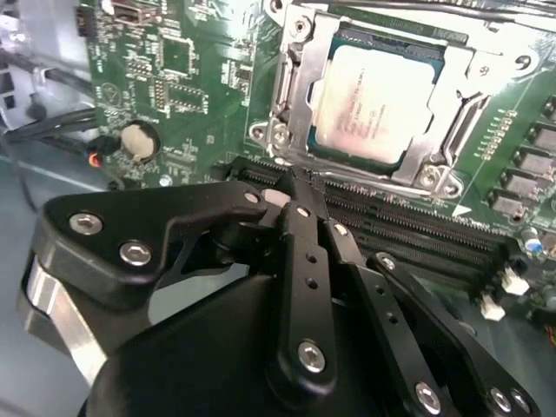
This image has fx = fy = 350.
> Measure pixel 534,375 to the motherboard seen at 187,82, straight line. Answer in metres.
0.215 metres
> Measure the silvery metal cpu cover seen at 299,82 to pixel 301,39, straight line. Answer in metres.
0.016 metres
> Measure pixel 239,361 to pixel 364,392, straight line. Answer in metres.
0.026 metres
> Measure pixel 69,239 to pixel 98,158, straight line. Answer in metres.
0.139 metres
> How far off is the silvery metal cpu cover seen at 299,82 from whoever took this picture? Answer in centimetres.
14.4 centimetres
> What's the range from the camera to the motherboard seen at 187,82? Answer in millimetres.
166 millimetres
